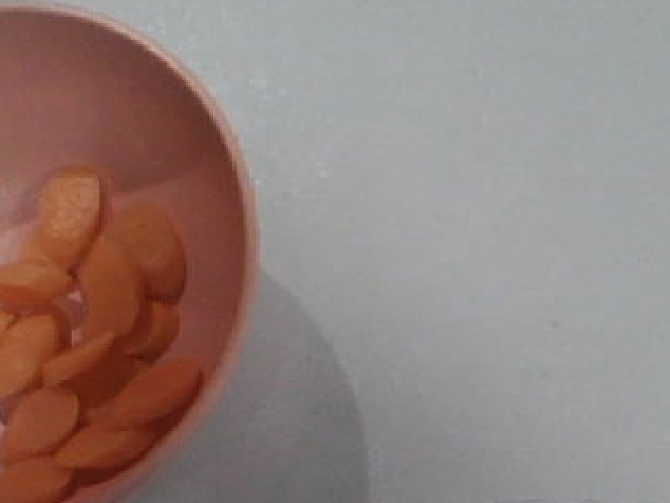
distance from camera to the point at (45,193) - 28.2 cm
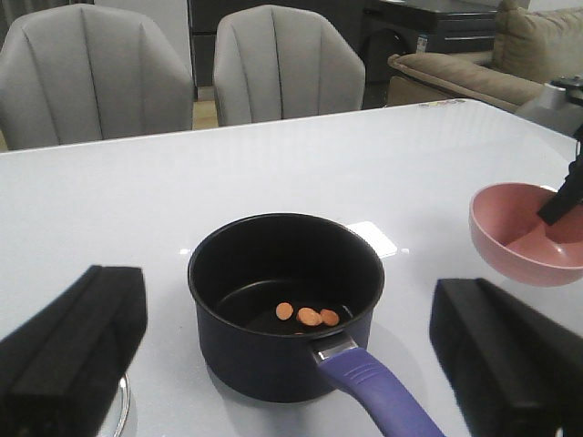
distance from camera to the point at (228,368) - 36.1 cm
